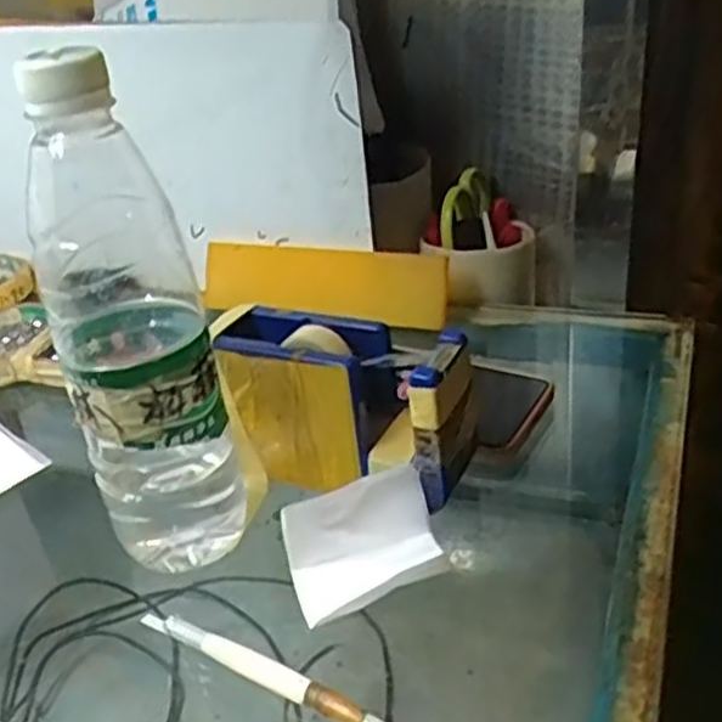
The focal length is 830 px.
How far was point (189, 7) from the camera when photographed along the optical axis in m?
0.632

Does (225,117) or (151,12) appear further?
(151,12)

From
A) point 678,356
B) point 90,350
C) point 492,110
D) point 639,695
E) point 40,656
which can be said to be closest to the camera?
point 639,695

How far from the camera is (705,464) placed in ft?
4.703

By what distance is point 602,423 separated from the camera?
61.3 cm

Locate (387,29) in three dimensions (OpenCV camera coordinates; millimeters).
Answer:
(20, -258, 654)

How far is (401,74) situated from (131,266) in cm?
38.4

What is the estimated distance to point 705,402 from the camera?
137.0cm

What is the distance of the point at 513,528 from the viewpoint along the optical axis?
24.78 inches

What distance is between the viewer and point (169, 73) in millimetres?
578

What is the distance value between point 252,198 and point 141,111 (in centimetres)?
10.1

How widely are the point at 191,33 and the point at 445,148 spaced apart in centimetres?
22.1

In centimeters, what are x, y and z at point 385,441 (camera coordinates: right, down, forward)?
(1.2, 3.9, 40.4)

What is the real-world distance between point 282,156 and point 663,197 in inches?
13.86

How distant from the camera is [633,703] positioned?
1.012ft

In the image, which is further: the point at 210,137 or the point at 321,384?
the point at 210,137

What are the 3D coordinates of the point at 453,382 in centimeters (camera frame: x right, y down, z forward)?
(4.2, 1.0, 37.9)

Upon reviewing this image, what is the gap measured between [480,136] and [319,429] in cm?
34.8

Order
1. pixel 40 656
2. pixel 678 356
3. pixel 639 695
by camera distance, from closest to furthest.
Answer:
pixel 639 695, pixel 678 356, pixel 40 656

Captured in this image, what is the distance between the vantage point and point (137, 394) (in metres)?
0.333

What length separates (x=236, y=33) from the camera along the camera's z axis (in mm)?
536

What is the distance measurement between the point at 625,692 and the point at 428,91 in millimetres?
487

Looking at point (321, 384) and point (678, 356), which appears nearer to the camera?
point (321, 384)
